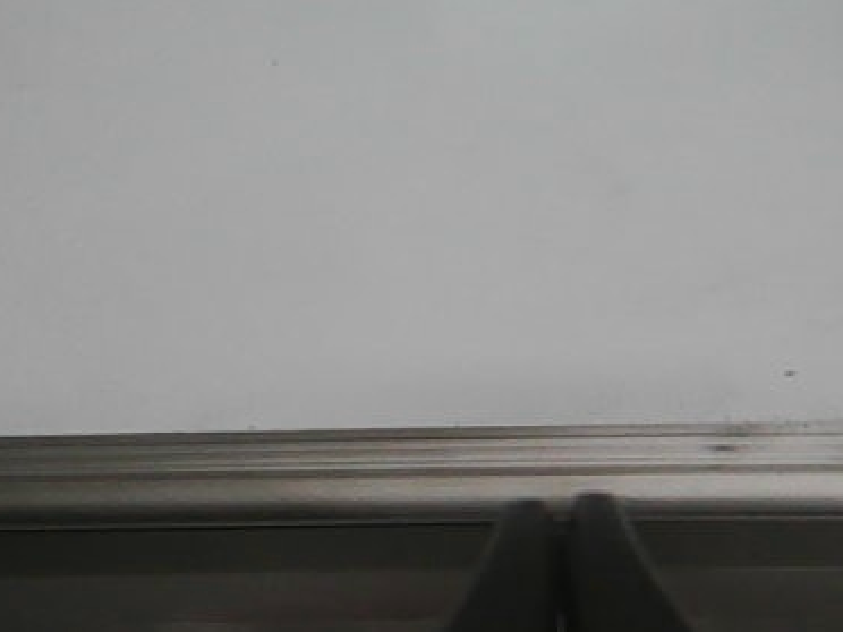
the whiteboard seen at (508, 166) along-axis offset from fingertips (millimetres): 162
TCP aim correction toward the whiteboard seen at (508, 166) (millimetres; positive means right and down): -11, -2
